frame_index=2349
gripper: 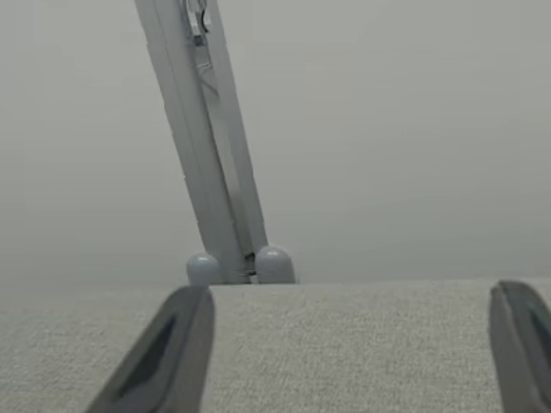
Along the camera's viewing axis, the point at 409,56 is 23.8 inches out.
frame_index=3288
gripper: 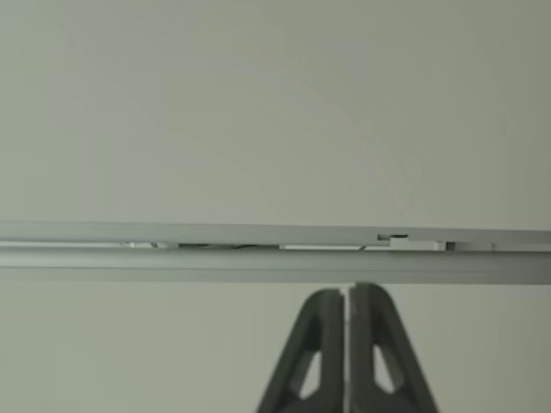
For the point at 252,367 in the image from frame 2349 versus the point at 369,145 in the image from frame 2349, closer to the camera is the point at 252,367 in the image from frame 2349.
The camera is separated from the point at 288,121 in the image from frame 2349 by 26.4 inches.
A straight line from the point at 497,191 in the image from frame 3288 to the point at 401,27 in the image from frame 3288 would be 8.3 inches long.
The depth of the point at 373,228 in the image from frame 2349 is 27.3 inches.
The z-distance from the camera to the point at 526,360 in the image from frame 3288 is 32.5 inches.
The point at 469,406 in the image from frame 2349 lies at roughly 11.2 inches from the camera.
